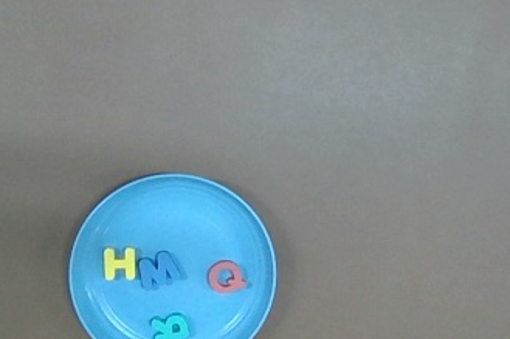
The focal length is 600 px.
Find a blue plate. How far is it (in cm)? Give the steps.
Position in the image: (172, 256)
Opposite edges: (70, 273), (275, 273)
Size in the image = 275 - 70 = 205 px
Physical size ≈ 19.7 cm
Depth = focal length * physical size / size in the image = 600 * 19.7 / 205 = 57.7 cm
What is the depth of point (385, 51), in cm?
60.2
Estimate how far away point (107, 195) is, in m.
0.591
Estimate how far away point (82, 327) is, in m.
0.597
